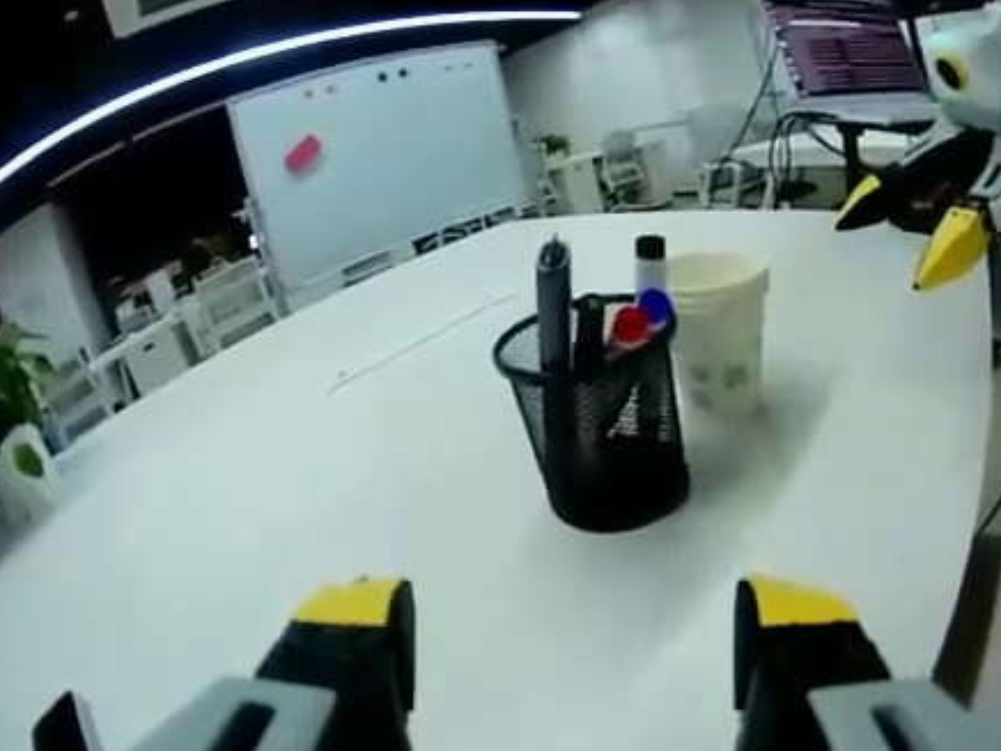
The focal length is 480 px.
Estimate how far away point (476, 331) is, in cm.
56.3
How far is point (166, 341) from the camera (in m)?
2.15
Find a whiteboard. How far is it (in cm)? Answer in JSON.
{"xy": [414, 134], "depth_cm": 130.3}
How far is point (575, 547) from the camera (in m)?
0.23
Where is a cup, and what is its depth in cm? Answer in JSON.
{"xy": [717, 290], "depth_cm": 24.5}
